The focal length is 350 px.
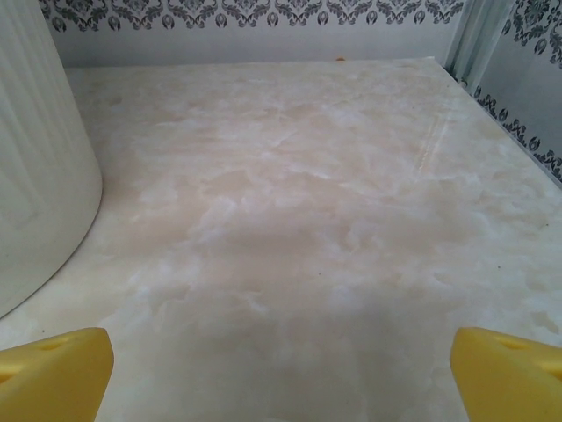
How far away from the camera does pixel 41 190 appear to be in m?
0.182

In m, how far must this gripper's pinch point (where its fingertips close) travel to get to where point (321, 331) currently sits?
0.094

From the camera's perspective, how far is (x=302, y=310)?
0.623 feet

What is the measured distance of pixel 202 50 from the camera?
0.416m

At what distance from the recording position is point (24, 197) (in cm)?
17.1

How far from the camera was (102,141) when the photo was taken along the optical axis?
29.9 centimetres

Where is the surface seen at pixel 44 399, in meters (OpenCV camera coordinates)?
(-0.047, 0.037, 0.068)

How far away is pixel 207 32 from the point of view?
1.319ft

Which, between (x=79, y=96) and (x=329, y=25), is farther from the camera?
(x=329, y=25)

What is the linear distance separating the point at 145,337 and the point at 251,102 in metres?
0.249

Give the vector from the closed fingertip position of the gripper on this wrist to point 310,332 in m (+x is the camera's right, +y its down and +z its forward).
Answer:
(0.015, 0.026, 0.088)

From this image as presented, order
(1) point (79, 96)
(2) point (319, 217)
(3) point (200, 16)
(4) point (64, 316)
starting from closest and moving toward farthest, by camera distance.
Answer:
(4) point (64, 316) < (2) point (319, 217) < (1) point (79, 96) < (3) point (200, 16)

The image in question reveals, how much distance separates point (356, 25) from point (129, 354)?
42.0 cm

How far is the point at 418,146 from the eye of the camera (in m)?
0.300

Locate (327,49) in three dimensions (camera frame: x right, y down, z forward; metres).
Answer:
(0.059, -0.207, 0.432)

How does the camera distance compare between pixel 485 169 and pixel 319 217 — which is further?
pixel 485 169

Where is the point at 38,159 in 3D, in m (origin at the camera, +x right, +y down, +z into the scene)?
(-0.126, -0.029, 0.177)

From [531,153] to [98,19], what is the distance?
19.64 inches

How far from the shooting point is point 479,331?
0.280ft

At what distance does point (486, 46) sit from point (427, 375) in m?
0.418

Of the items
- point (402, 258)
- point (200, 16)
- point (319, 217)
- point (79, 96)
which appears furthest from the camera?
point (200, 16)

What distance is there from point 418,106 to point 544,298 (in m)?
0.219

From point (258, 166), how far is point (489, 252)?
0.571 feet

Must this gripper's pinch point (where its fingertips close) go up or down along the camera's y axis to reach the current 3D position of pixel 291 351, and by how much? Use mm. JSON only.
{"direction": "down", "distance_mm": 34}

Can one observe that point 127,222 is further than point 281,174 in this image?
No

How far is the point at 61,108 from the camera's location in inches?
7.77

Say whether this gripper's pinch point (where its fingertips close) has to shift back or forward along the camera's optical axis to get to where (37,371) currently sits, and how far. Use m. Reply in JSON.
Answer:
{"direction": "back", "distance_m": 0.026}
